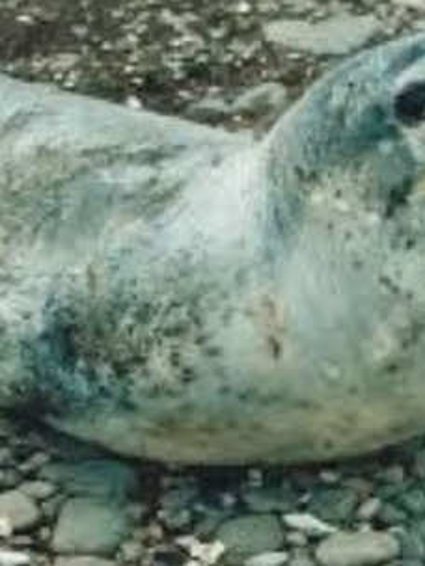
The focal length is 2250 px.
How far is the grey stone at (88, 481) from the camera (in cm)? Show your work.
Edges: (40, 473), (137, 481)
Actual span ~ 18.7 cm
Apparent span = sqrt((137 - 40)**2 + (481 - 473)**2) = 97 px
Distance from the camera = focal length * actual span / apparent span = 2250 * 18.7 / 97 = 433.8 cm
